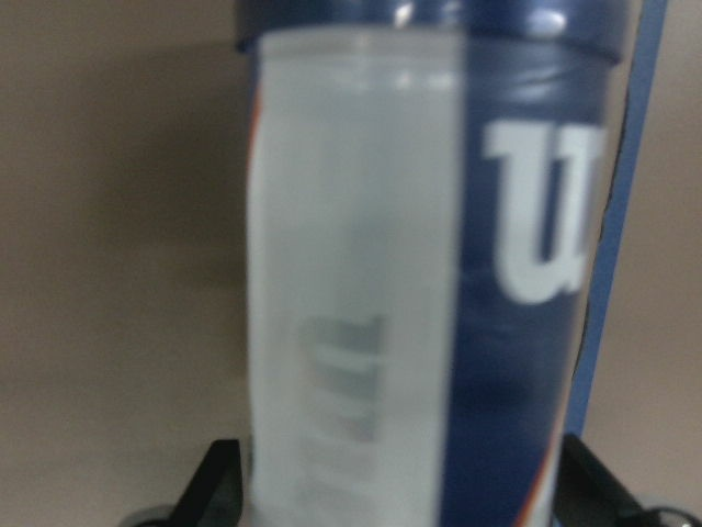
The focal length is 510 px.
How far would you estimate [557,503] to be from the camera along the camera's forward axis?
0.139m

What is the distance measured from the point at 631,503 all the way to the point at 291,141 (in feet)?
0.389

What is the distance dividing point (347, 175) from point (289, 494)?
9.4 centimetres

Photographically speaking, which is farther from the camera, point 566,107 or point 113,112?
point 566,107

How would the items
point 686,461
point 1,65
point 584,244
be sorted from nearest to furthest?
point 1,65, point 584,244, point 686,461

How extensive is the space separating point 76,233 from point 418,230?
0.304 ft

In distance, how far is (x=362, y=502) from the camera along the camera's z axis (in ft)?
0.480

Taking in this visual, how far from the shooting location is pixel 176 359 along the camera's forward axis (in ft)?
0.502

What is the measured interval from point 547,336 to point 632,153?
0.239 ft

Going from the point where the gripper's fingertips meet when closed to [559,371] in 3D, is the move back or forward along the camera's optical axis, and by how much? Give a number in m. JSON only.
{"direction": "forward", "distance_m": 0.023}

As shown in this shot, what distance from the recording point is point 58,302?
0.139 meters

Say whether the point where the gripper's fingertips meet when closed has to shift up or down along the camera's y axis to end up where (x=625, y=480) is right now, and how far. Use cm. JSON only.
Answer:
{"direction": "down", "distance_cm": 3.9}

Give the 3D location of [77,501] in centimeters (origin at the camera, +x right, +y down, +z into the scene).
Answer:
(-8.4, 7.3, 15.6)

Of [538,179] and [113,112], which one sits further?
[538,179]

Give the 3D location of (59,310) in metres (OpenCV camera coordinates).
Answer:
(-0.080, 0.012, 0.140)

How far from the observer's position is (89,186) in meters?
0.134

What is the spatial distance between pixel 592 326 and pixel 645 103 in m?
0.083

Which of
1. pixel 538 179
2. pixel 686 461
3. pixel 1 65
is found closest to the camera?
pixel 1 65

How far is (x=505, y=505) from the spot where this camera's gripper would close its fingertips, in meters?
0.050

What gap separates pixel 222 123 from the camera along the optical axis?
139 millimetres

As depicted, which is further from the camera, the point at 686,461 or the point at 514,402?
the point at 686,461

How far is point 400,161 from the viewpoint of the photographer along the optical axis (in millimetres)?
140

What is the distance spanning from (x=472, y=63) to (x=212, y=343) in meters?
0.112

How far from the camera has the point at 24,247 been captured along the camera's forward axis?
0.437 feet

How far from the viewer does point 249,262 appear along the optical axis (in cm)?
15.2

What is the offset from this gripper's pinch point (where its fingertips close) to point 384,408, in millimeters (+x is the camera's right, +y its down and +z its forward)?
(-3, -17, -15)

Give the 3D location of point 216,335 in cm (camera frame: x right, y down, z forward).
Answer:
(-4.1, 2.1, 15.5)
